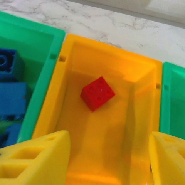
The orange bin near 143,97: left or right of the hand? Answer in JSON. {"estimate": "right"}
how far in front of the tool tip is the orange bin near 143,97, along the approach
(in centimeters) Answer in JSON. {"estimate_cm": 10.1}
